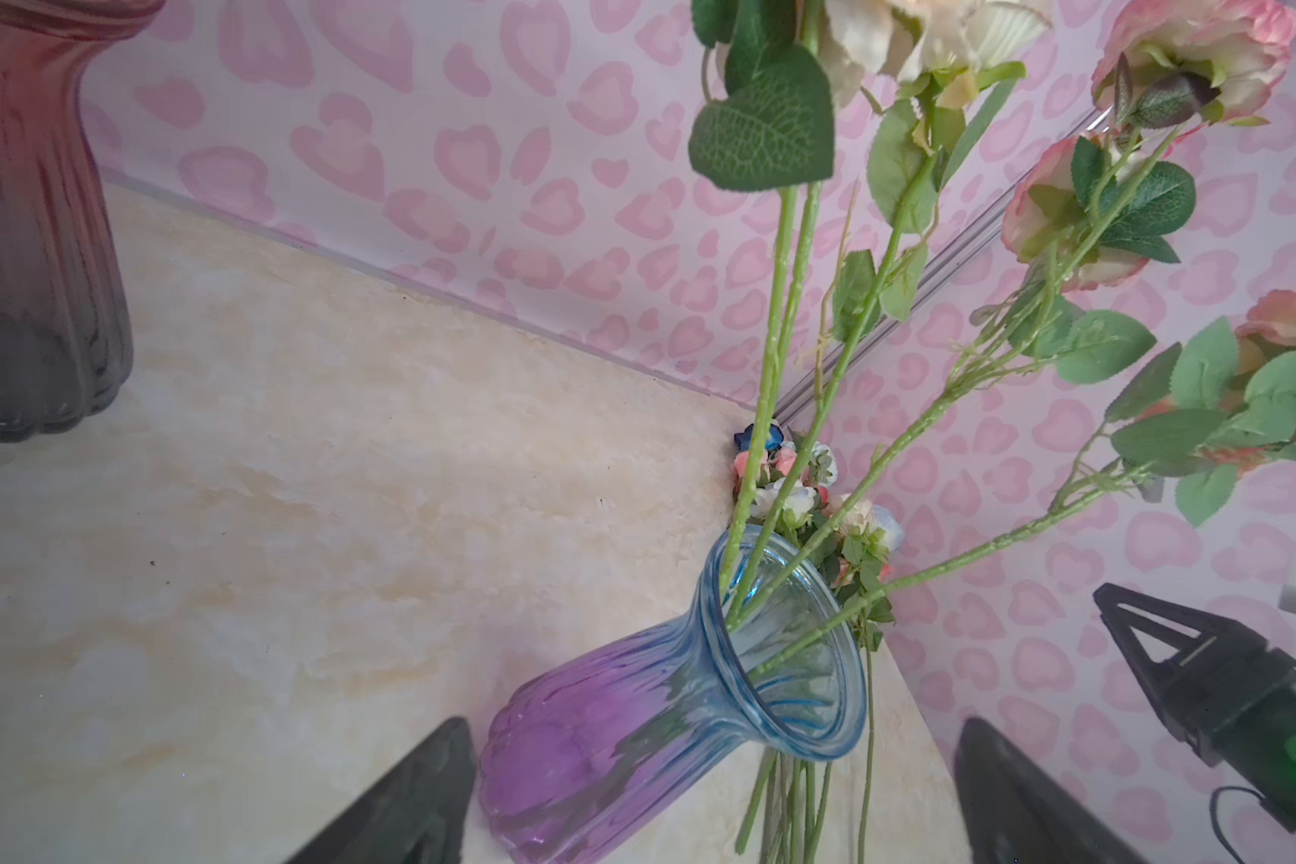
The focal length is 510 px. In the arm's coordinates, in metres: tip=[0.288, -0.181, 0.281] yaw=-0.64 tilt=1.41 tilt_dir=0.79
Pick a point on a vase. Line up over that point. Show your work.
Vase: pixel (605, 735)
Where the gripper would land: below the image
Gap right in the image ≈ 0.071 m
Gap up in the image ≈ 0.078 m
Image right, in the arm's axes = (cos(yaw), sin(yaw)) = (cos(-0.64), sin(-0.64)) = (0.802, -0.597)
Image up, in the arm's axes = (-sin(yaw), cos(yaw)) = (0.597, 0.802)
Move = gap right × image right + gap up × image up = 0.071 × (0.802, -0.597) + 0.078 × (0.597, 0.802) = (0.104, 0.020) m
Goal = tip + move = (0.288, -0.181) + (0.104, 0.020) = (0.392, -0.161) m
Length of the move = √(0.104² + 0.020²) = 0.106 m
Lined up already (within 0.02 m)? 0.106 ≥ 0.02, so no
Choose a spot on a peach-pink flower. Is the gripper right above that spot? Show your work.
Peach-pink flower: pixel (1228, 39)
Where the gripper would land: below the image
Gap right in the image ≈ 0.115 m
Gap up in the image ≈ 0.241 m
Image right, in the arm's axes = (cos(yaw), sin(yaw)) = (cos(-0.64), sin(-0.64)) = (0.802, -0.597)
Image up, in the arm's axes = (-sin(yaw), cos(yaw)) = (0.597, 0.802)
Move = gap right × image right + gap up × image up = 0.115 × (0.802, -0.597) + 0.241 × (0.597, 0.802) = (0.236, 0.125) m
Goal = tip + move = (0.288, -0.181) + (0.236, 0.125) = (0.524, -0.056) m
Length of the move = √(0.236² + 0.125²) = 0.267 m
Lined up (within 0.02 m)? 0.267 ≥ 0.02, so no
